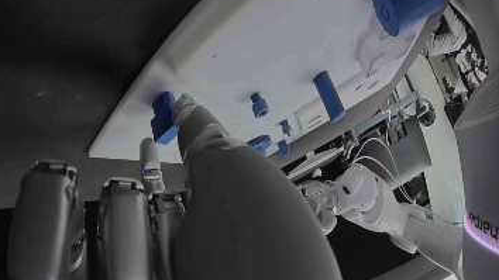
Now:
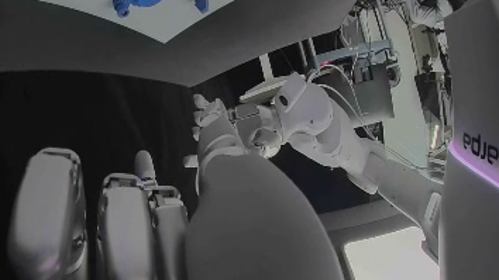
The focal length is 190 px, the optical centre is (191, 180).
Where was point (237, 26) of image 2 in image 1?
[298, 144]
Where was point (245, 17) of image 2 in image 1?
[306, 138]
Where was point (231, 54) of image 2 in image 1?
[289, 158]
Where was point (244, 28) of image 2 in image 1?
[303, 143]
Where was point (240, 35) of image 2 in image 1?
[298, 148]
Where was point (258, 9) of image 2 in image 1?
[316, 132]
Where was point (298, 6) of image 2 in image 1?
[344, 119]
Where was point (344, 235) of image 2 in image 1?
out of view
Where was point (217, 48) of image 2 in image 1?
[280, 159]
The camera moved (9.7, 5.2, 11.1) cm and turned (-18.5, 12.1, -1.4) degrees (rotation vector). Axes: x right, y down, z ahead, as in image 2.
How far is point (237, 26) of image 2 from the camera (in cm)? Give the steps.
Match in image 1: (298, 144)
Lens distortion: too large to triangulate
Depth ≈ 37.0 cm
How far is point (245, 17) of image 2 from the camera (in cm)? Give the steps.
Match in image 1: (306, 138)
Lens distortion: too large to triangulate
Depth ≈ 34.3 cm
